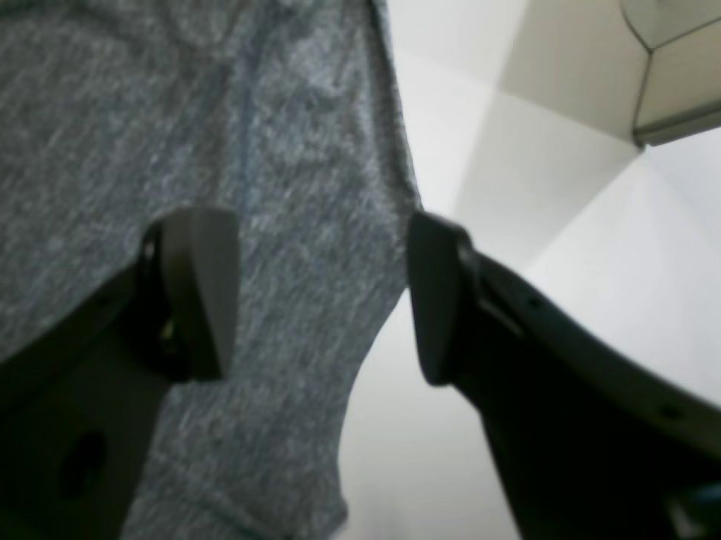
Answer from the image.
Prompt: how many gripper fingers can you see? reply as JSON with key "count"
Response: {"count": 2}

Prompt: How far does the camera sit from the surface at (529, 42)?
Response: 332 millimetres

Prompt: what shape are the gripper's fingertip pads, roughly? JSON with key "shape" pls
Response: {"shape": "rounded rectangle"}

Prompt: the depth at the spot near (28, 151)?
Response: 151 millimetres

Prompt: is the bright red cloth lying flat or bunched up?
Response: The cloth isn't red, it's a mottled dark grey, and it's lying mostly flat with some creases.

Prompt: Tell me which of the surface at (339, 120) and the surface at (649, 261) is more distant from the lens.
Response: The surface at (649, 261)

